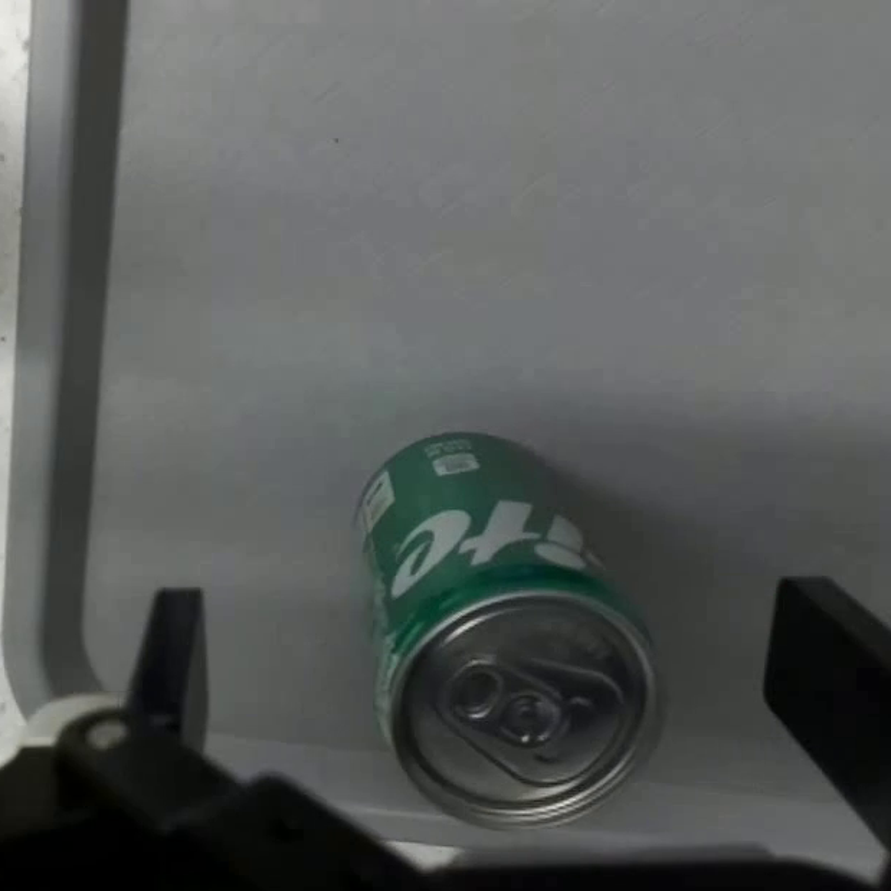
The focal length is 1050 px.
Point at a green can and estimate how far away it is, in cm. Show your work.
Location: (504, 628)
Edge pixels: (377, 641), (633, 614)
Size in the image = sqrt((633 - 377)**2 + (641 - 614)**2) = 257 px
True size ~ 5.0 cm
Depth = focal length * true size / size in the image = 1050 * 5.0 / 257 = 20.4 cm
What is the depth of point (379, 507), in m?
0.270
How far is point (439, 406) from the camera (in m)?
0.291
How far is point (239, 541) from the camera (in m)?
0.305
